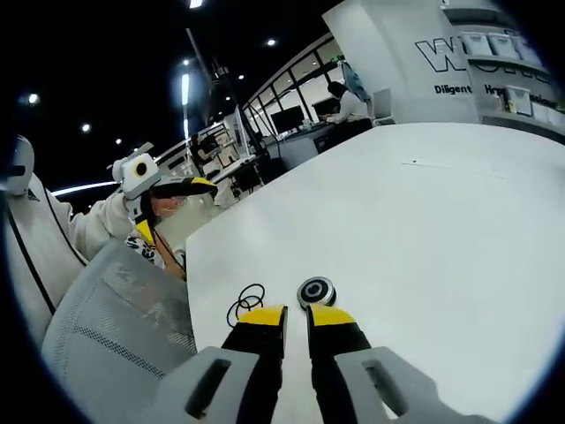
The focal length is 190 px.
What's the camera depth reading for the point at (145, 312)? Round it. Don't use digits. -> Nineteen centimetres
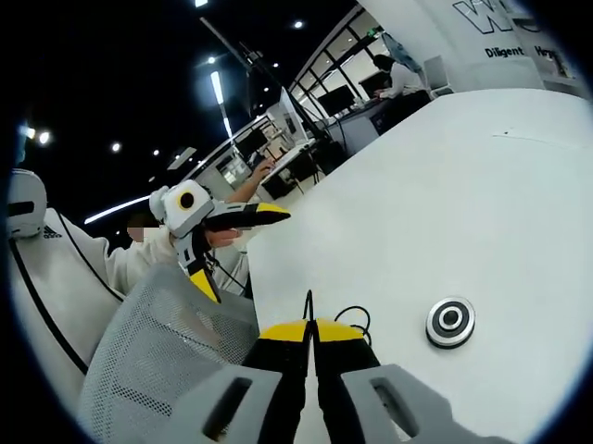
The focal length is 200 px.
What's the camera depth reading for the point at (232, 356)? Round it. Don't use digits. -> Twenty centimetres
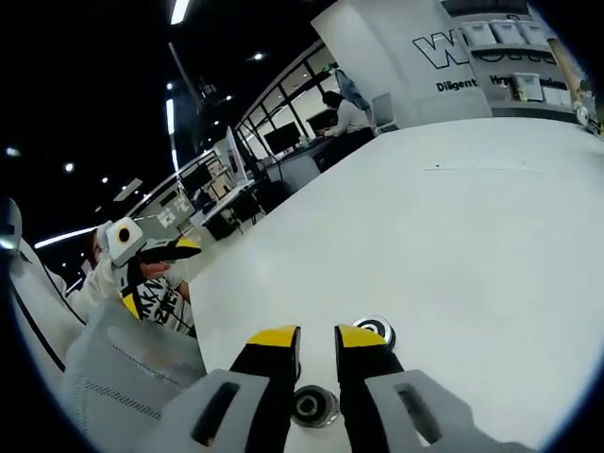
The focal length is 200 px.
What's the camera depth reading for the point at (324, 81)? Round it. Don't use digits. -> Two hundred ninety-six centimetres
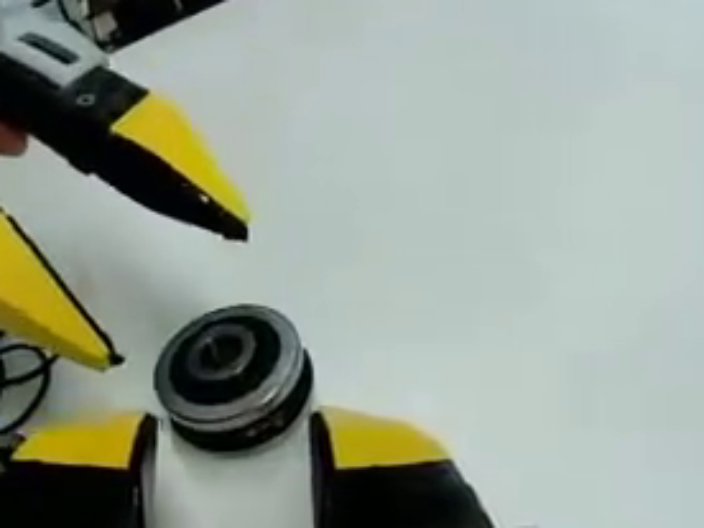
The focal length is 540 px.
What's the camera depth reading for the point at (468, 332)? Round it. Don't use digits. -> Fifteen centimetres
